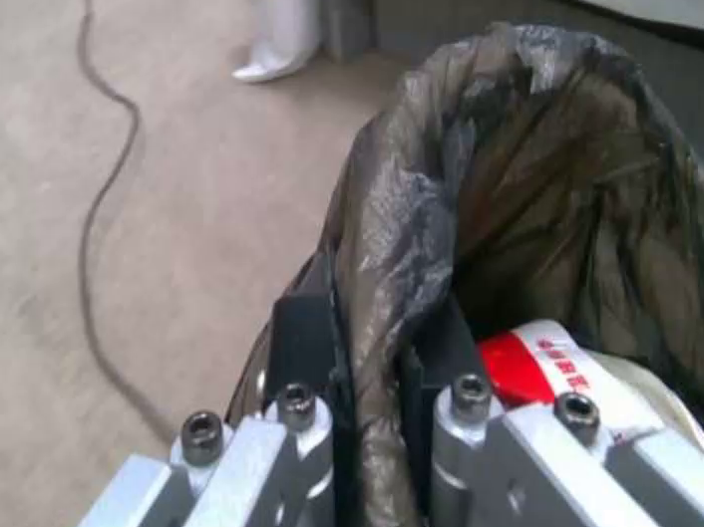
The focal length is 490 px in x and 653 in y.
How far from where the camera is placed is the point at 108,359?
0.647 meters

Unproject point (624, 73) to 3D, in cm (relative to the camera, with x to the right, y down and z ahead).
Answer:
(9.6, -5.1, 17.9)

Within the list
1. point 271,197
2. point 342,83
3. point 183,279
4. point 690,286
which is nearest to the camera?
point 690,286

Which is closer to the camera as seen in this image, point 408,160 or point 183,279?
point 408,160

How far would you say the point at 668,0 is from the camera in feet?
1.905

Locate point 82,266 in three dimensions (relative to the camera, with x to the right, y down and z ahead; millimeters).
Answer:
(-428, 4, 742)

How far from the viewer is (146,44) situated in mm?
1124

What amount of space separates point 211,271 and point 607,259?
609 millimetres

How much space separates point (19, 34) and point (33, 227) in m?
0.629

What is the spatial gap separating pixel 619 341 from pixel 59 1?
4.945 ft

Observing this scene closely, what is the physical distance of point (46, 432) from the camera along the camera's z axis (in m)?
0.587

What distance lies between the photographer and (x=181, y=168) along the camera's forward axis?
0.866 metres

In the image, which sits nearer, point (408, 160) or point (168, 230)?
point (408, 160)

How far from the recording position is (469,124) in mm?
156

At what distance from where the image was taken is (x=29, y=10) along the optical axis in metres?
1.253

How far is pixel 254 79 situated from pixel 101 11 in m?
0.547

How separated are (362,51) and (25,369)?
30.48 inches

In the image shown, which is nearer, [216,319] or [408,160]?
[408,160]

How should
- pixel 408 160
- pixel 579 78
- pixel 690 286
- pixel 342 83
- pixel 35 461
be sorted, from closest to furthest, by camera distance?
1. pixel 408 160
2. pixel 579 78
3. pixel 690 286
4. pixel 35 461
5. pixel 342 83

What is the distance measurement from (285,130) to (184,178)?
0.200 m

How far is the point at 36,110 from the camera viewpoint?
0.988m

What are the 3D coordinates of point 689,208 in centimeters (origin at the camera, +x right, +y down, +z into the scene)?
(12.5, -1.5, 18.9)

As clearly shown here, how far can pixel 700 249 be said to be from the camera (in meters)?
0.190
